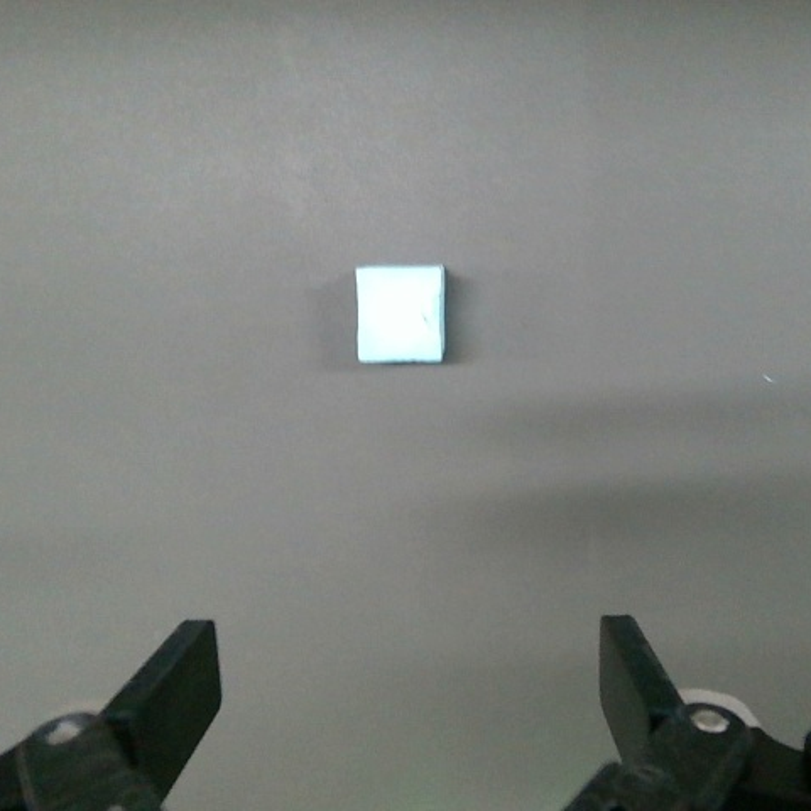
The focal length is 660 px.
What would you say the width of the cube near 401,296 is?
A: 3.1cm
B: 12.0cm
C: 6.1cm
D: 1.6cm
=> C: 6.1cm
If I'm looking through this camera, how far away is the cube near 401,296?
A: 375.5cm
B: 187.5cm
C: 46.8cm
D: 93.7cm
=> C: 46.8cm
